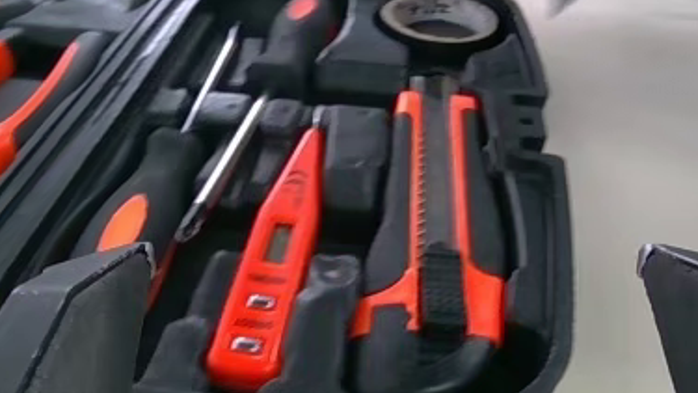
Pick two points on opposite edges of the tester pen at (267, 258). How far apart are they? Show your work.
Real size ~ 1.8 cm
Edges: (243, 251), (307, 270)
Apparent size = sqrt((307 - 243)**2 + (270 - 251)**2) = 67 px
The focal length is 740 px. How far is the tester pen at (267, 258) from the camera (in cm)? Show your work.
Depth = focal length * real size / apparent size = 740 * 1.8 / 67 = 19.9 cm
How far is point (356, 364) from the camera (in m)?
0.171
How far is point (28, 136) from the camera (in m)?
0.229
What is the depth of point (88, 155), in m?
0.216
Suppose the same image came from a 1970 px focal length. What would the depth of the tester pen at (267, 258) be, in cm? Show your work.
Depth = focal length * real size / apparent size = 1970 * 1.8 / 67 = 52.9 cm
